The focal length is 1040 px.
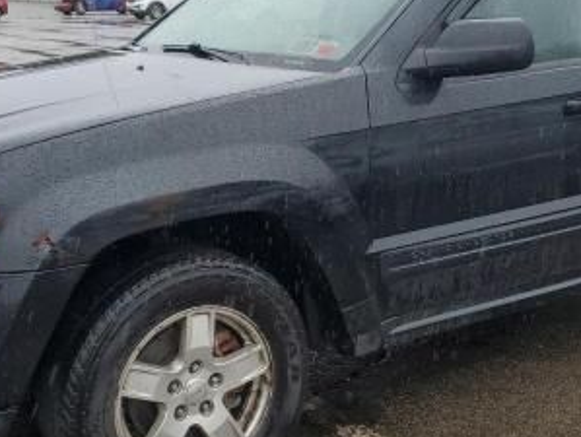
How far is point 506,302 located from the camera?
152 inches

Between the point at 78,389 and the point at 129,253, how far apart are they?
0.43m

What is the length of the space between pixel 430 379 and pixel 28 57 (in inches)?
679

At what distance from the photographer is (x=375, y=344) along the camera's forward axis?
353 centimetres

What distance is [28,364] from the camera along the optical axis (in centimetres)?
289

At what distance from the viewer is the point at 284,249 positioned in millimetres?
3386

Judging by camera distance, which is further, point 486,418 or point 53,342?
point 486,418

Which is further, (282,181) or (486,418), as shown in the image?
(486,418)

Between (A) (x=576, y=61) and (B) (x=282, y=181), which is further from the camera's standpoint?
(A) (x=576, y=61)

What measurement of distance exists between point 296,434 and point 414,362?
0.88 m

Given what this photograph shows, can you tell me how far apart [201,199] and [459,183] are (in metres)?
1.02

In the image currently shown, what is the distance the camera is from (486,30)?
133 inches

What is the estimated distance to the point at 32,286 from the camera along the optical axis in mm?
2825

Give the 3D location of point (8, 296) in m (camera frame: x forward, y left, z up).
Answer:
(2.80, 0.75, -0.21)

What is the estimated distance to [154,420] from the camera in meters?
3.17

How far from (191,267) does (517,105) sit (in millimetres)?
1391

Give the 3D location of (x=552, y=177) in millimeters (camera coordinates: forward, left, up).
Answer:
(3858, -980, 152)

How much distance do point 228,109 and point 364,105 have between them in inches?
18.8

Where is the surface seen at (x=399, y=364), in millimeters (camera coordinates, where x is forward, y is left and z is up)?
(4470, -468, -626)

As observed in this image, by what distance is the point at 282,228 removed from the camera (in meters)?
3.27

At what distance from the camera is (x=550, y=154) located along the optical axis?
383cm
